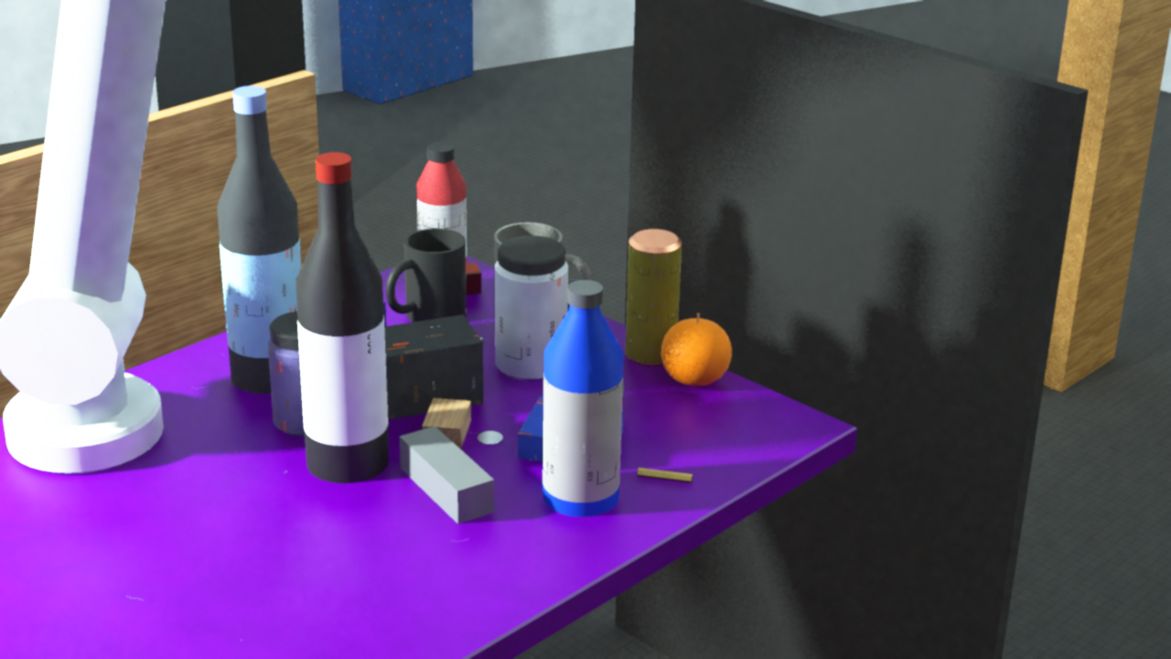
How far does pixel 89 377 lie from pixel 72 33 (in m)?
0.31

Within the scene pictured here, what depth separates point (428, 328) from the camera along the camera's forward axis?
1.77 metres

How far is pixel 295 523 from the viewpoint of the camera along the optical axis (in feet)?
5.20

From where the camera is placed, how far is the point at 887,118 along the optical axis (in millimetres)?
2017

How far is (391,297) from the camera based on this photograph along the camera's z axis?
1.89 m

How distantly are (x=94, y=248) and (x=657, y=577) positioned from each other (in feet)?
3.89

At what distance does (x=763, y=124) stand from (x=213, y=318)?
2.325ft

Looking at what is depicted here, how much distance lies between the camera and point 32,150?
196.4 centimetres

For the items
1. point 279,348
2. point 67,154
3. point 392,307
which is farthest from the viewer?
point 392,307

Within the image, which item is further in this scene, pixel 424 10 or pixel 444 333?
pixel 424 10

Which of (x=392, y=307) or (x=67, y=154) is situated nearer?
(x=67, y=154)

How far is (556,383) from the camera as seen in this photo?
5.088ft

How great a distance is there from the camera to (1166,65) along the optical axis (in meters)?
4.78

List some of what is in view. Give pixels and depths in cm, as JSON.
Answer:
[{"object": "block", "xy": [449, 418], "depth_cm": 170.9}, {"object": "bottle", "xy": [255, 244], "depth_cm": 171.7}]

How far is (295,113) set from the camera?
2201 mm

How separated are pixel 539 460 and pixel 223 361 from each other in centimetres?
37.6

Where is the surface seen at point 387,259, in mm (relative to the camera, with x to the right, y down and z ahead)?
(-414, -146, 3779)

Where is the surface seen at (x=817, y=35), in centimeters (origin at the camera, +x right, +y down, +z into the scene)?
(26.3, -33.3, 204.9)
